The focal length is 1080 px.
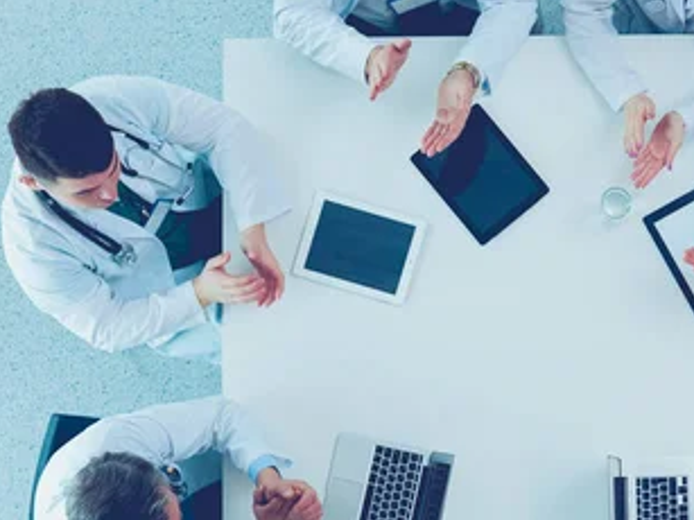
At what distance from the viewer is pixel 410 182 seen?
2065 mm

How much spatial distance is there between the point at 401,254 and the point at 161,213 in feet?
1.72

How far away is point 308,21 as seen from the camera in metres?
2.09

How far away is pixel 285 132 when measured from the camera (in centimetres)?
211

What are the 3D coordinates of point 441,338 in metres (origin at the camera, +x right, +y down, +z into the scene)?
(0.18, 0.15, 2.02)

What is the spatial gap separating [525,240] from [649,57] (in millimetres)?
444

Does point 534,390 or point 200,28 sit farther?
point 200,28

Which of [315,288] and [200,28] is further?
[200,28]

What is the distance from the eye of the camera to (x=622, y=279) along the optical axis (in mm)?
1999

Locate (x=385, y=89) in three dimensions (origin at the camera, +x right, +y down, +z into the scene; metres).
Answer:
(0.07, -0.33, 2.08)

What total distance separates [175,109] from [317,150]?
0.27 m

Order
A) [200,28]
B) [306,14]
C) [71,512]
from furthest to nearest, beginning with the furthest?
[200,28] → [306,14] → [71,512]

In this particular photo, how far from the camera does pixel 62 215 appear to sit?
2.01 meters

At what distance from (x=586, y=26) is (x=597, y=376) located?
2.23 ft

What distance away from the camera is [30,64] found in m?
2.92

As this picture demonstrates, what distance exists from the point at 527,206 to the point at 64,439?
3.13 feet

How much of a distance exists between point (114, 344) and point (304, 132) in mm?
553

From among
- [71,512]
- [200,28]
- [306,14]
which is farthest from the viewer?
[200,28]

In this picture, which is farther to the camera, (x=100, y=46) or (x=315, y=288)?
(x=100, y=46)

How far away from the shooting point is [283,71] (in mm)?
2121

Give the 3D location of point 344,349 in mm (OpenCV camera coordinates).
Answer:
(-3, 167, 2034)

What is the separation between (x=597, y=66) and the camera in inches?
79.8

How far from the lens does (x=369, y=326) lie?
2032 millimetres
